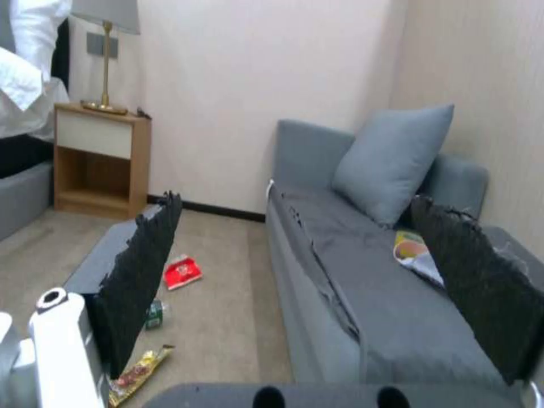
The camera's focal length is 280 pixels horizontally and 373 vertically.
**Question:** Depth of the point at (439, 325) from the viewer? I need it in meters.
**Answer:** It's roughly 0.606m from the lens.

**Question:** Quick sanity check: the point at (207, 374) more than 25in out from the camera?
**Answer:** yes

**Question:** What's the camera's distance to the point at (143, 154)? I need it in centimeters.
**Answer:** The depth is 168.1cm.

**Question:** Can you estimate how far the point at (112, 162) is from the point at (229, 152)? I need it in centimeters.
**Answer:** Close to 73.7cm.

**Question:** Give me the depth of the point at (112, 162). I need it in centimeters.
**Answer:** I'd estimate 172.8cm.

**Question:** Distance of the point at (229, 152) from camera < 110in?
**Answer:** yes

